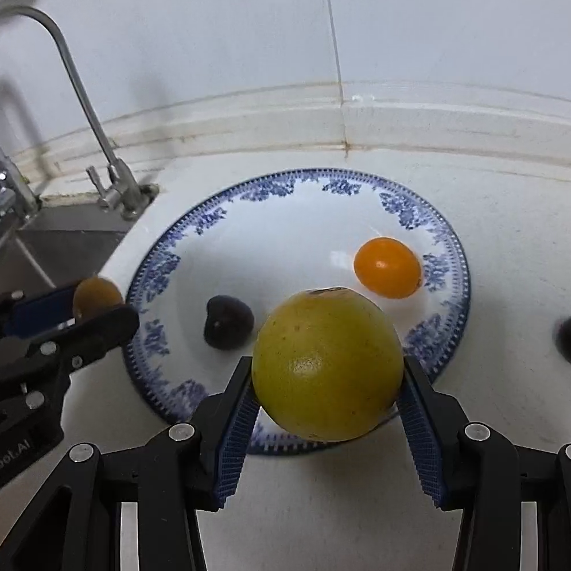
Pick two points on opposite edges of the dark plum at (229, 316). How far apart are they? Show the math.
Real size ≈ 2.9 cm
Edge pixels: (226, 350), (232, 297)
Size in the image = √((232 - 226)² + (350 - 297)²) = 53 px
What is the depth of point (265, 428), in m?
0.149
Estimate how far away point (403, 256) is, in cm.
18.7
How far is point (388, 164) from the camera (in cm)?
30.1
